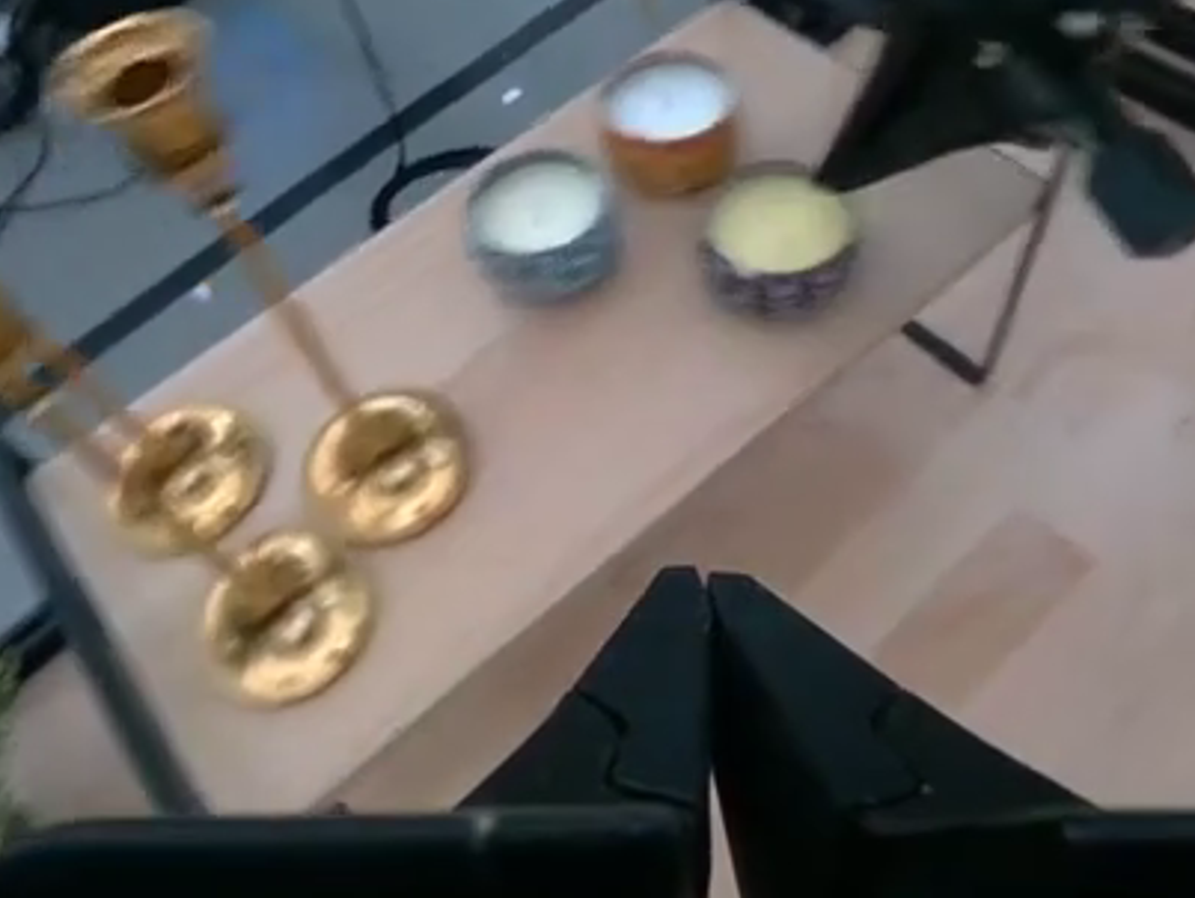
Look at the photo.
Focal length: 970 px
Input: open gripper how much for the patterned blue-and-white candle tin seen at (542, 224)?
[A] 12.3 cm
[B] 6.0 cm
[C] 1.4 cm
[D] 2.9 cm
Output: [B] 6.0 cm
